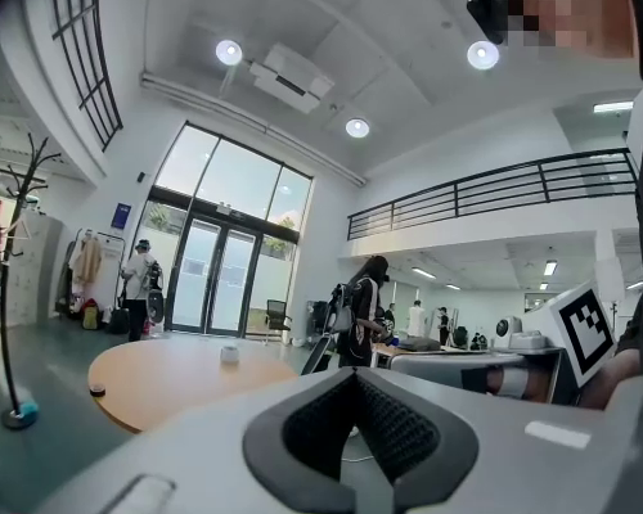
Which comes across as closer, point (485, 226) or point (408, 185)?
point (485, 226)

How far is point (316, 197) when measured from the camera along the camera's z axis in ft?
16.064

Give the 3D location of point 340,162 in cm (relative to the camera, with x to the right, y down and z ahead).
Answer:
(45.2, -258.8, 508.8)

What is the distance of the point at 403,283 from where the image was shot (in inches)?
249.88

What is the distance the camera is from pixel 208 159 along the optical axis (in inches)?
152.16

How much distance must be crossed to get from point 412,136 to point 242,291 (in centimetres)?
530.2

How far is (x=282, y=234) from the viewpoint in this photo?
15.133 feet

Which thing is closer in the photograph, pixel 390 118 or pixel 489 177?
pixel 489 177

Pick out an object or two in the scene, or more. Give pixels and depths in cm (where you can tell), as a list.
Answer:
- tape roll (230, 354): 96.1 cm
- table (170, 384)

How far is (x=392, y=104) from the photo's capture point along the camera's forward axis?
3.625 meters

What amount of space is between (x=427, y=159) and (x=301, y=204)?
10.360 feet

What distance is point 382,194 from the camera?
453.4 cm

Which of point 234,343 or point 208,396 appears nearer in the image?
point 208,396

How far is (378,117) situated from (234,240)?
14.198ft

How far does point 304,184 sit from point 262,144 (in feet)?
4.597

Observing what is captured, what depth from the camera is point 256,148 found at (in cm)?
439.4

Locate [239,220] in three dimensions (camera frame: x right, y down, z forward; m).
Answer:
(-1.765, -0.802, 4.148)

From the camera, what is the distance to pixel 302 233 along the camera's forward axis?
467.9 cm
